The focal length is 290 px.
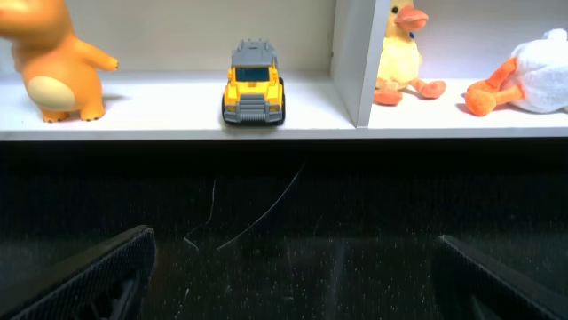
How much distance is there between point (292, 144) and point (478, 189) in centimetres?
25.1

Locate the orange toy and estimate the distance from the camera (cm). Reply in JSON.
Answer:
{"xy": [53, 58], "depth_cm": 26.8}

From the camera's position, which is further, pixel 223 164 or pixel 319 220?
pixel 223 164

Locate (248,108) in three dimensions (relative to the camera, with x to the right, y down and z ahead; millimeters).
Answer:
(-27, -49, 267)

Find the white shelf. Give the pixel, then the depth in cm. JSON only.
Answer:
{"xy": [160, 133], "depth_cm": 29.6}

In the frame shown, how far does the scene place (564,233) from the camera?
0.30 m

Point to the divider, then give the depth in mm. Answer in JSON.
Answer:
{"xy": [356, 61], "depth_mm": 290}

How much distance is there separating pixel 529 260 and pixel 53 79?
0.48 meters

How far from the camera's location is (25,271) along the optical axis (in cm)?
26.4

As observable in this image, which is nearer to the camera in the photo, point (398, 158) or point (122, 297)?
point (122, 297)

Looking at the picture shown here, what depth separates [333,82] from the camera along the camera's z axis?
0.41m

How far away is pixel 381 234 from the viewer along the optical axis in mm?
297

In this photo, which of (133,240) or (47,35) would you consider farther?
(47,35)

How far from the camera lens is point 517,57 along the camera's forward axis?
308 mm

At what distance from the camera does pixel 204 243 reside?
29.0 centimetres

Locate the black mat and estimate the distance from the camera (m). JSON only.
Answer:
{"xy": [293, 213], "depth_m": 0.324}

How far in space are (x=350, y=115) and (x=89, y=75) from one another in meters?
0.28

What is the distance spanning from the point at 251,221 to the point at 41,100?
0.797ft

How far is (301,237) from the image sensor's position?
295 millimetres

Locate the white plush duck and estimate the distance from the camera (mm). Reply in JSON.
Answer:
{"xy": [532, 72], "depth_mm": 297}

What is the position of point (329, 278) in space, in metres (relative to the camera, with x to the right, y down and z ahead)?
(0.046, 0.105, 0.255)

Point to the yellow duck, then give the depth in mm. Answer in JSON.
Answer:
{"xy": [404, 49], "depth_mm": 337}

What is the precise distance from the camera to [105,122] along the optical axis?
0.31 m
